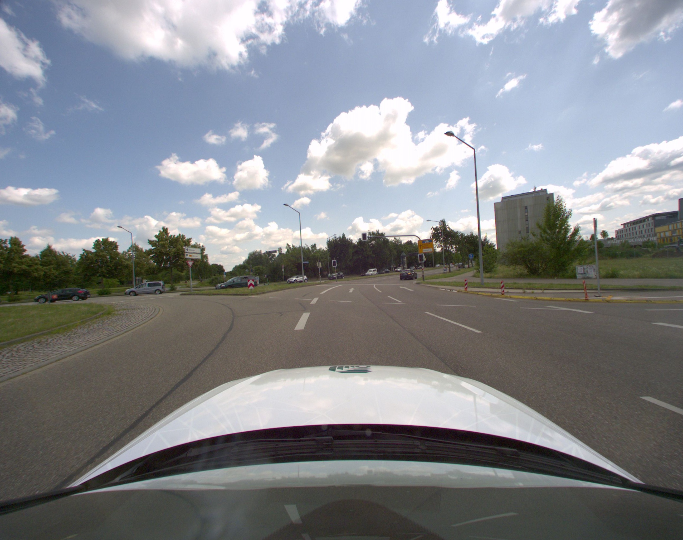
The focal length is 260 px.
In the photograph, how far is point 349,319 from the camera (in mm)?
7836

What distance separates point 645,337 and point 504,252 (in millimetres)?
22345

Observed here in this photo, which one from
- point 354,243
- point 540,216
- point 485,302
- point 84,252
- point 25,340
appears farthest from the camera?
point 354,243

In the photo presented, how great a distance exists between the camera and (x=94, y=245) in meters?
39.3

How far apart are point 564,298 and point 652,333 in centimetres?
572

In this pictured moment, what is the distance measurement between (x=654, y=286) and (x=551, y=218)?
11.0 meters

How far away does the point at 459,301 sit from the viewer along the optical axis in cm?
1073

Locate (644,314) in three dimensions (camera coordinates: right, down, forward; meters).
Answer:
(7.80, 1.19, 6.67)

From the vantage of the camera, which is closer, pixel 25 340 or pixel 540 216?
pixel 25 340

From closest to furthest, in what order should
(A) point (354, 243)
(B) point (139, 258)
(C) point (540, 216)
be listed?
(C) point (540, 216) → (B) point (139, 258) → (A) point (354, 243)

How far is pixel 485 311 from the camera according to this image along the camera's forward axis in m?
8.28

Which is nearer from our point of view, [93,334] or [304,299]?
[93,334]

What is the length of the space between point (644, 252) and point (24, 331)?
333ft

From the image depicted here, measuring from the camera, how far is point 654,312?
22.3 feet

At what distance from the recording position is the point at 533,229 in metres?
22.0

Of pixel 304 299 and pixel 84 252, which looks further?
pixel 84 252

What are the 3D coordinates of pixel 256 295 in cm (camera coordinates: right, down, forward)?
(-700, 206, 1997)

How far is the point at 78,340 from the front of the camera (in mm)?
6436

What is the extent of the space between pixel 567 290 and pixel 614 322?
313 inches

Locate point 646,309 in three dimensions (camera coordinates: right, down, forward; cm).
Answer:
(850, 116, 723)

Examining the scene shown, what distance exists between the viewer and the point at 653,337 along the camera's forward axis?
188 inches

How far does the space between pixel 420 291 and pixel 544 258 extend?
13233 millimetres

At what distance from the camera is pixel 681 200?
13150 mm
